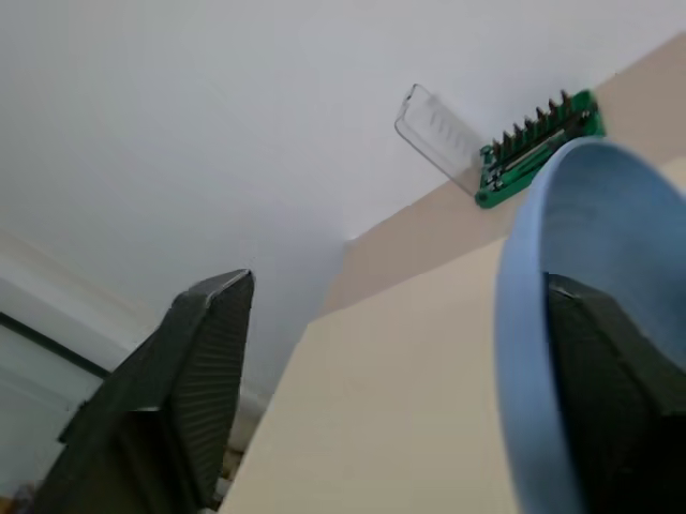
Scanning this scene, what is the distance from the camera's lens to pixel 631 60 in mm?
476

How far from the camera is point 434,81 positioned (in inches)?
22.53

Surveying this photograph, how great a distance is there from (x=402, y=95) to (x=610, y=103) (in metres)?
0.258

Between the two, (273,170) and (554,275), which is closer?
(554,275)

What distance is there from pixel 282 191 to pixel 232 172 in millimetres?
100

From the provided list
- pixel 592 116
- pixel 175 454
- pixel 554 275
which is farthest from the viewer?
pixel 592 116

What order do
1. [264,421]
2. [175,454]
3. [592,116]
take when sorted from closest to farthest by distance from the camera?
[175,454] → [592,116] → [264,421]

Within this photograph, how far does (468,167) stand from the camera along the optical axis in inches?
23.84

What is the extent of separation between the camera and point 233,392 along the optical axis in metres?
0.083

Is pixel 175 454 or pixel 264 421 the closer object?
pixel 175 454

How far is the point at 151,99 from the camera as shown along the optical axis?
741 mm

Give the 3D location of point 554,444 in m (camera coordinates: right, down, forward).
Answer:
(0.038, 0.033, 0.074)

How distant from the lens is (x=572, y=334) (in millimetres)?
75

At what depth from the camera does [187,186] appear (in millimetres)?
845

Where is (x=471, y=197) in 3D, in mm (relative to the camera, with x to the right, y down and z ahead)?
(182, -82, 582)

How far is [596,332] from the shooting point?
0.228 feet

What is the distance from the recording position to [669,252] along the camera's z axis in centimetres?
15.6

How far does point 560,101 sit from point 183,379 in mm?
605

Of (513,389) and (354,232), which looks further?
(354,232)

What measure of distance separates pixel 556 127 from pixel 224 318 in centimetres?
50.3

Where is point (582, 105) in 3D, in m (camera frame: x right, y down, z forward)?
(0.275, -0.171, 0.472)

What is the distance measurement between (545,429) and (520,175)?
47.0 cm

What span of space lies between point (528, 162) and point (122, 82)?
680mm
